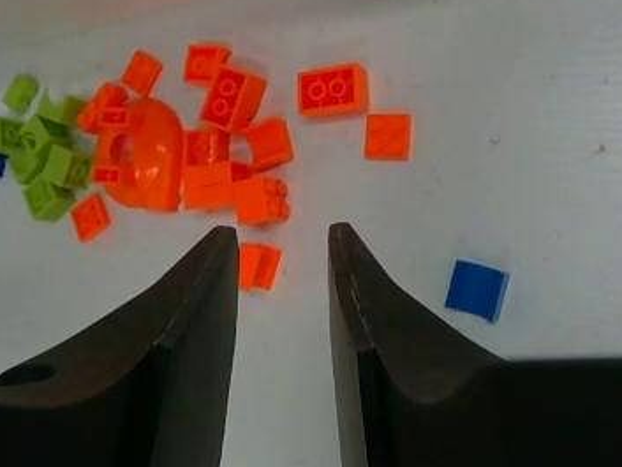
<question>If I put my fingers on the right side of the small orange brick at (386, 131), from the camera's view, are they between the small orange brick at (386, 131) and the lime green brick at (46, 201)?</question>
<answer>no</answer>
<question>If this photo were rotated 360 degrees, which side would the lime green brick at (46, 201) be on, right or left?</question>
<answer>left</answer>
